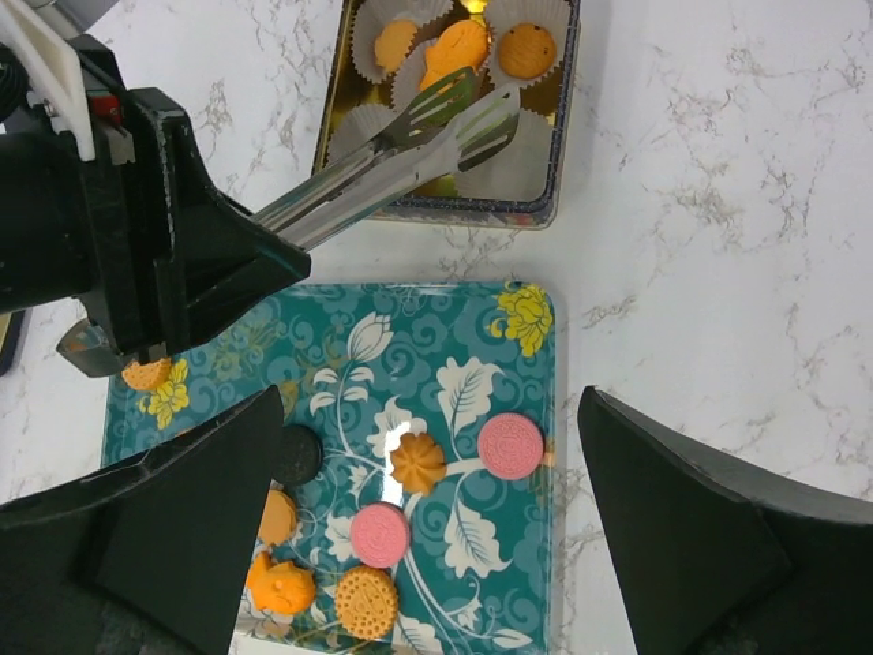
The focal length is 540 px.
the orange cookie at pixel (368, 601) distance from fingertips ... 11.2 inches
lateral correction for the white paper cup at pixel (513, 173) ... right
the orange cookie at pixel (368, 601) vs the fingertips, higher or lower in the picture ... lower
